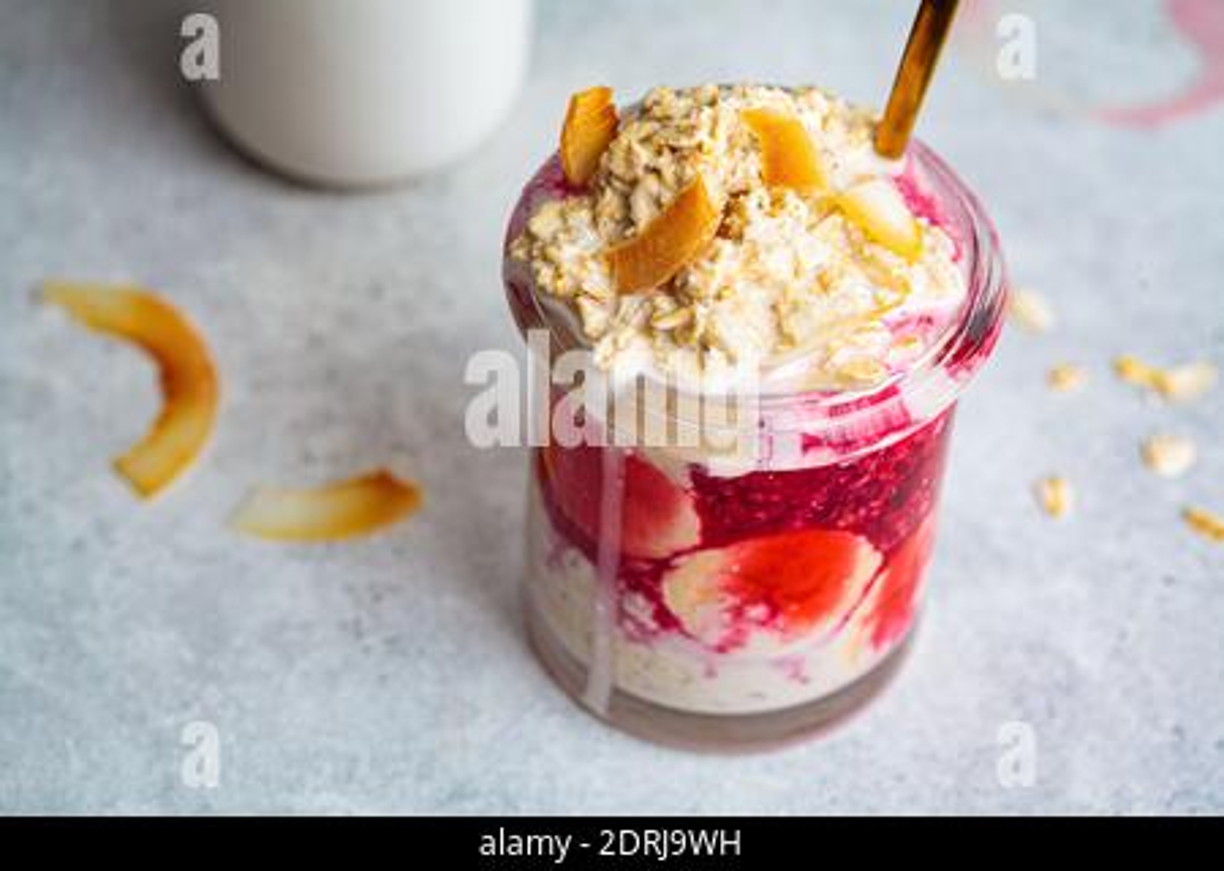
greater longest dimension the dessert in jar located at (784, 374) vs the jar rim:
dessert in jar
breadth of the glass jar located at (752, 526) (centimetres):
9.3
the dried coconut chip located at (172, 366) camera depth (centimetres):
60.9
